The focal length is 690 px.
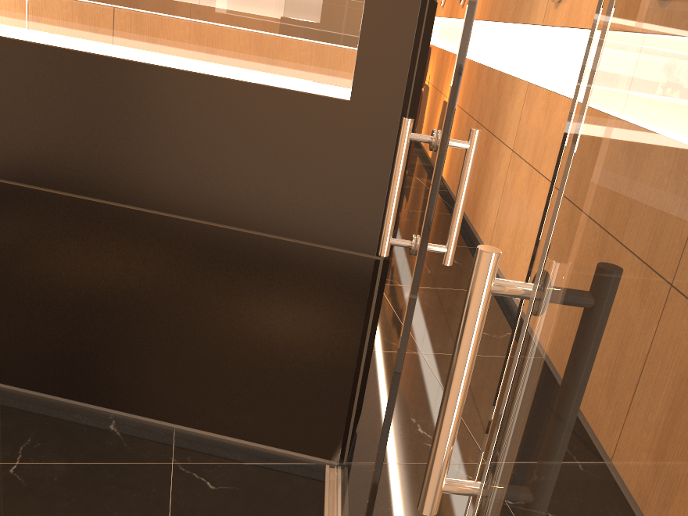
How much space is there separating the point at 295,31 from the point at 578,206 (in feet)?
6.19

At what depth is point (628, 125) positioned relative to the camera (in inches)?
19.2

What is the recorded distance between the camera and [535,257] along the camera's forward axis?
737mm

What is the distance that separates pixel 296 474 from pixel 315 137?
1.32 meters

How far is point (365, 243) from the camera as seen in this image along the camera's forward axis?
2449 millimetres

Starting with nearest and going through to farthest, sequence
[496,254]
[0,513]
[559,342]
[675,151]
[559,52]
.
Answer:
[675,151] < [559,342] < [496,254] < [0,513] < [559,52]

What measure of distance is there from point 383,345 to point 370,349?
314 mm

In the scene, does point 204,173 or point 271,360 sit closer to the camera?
point 204,173

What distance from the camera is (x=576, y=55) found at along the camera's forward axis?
166 inches

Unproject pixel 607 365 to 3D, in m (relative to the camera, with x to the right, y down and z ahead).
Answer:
(0.18, 0.07, 0.47)

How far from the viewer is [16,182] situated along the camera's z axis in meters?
2.63

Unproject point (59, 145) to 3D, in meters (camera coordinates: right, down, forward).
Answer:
(-1.03, -0.41, 2.54)

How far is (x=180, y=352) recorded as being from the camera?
2722 millimetres

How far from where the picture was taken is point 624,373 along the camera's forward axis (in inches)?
17.3

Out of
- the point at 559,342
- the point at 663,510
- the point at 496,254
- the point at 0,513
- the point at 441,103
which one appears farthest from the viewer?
the point at 0,513

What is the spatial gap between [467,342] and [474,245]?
215 inches

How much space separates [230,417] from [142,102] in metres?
1.25

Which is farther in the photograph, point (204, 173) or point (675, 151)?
point (204, 173)

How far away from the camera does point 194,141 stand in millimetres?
2449

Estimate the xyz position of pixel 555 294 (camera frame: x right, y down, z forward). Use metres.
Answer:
(0.18, 0.03, 0.58)

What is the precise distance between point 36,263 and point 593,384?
103 inches

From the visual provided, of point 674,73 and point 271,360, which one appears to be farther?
point 271,360

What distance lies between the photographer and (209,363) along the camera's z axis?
271 cm
